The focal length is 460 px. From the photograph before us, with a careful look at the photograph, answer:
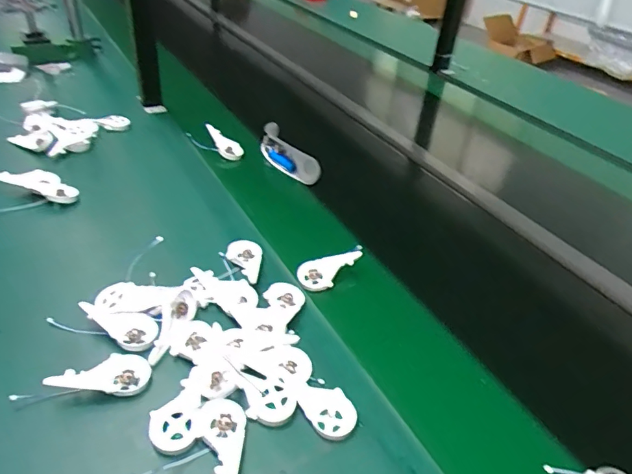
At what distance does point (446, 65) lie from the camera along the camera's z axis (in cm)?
142.5

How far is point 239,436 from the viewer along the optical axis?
45.9 centimetres

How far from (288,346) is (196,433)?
0.430ft

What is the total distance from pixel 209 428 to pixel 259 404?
0.05 m

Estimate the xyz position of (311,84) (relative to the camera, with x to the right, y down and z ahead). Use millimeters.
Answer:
(-22, -687, 2092)

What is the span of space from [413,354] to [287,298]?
0.17 meters

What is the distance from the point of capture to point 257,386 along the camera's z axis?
493 mm

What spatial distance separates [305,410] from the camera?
1.558 ft

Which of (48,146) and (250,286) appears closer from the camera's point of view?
(250,286)

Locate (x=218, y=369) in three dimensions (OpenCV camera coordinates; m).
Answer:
(-0.106, 0.143, 0.501)

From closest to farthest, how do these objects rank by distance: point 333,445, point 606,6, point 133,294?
point 606,6, point 333,445, point 133,294

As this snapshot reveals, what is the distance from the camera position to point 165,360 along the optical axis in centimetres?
52.1

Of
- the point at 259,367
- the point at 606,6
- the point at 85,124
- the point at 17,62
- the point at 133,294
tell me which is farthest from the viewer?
the point at 17,62

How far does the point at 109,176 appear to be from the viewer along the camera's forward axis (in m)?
0.84

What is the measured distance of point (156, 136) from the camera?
3.129 feet

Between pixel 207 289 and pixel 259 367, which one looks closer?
pixel 259 367

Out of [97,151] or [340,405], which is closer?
[340,405]

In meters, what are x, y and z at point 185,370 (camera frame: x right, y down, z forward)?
(-0.144, 0.147, 0.512)

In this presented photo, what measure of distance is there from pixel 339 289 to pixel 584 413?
1.21 metres

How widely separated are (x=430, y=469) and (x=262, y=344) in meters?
0.21

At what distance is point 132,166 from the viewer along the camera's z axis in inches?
33.99

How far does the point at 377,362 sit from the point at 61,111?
877 millimetres

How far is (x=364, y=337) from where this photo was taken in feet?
1.99
